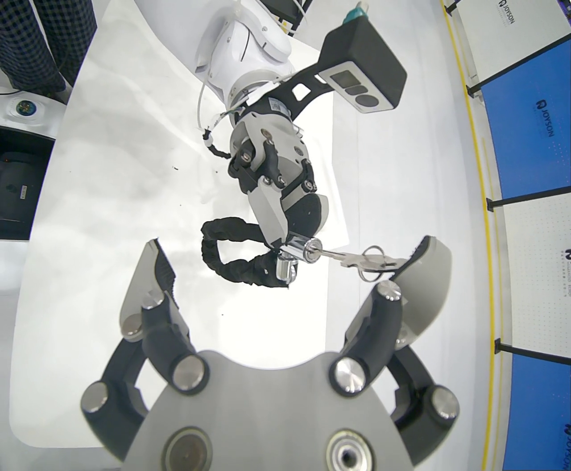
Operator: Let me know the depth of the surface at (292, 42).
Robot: 57.8 cm.
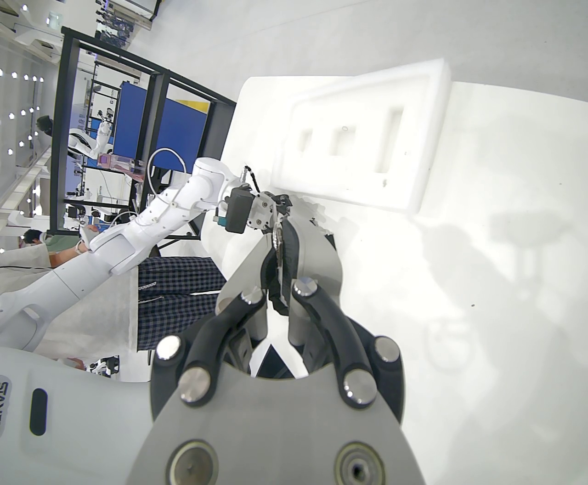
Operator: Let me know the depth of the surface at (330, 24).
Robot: 112.3 cm.
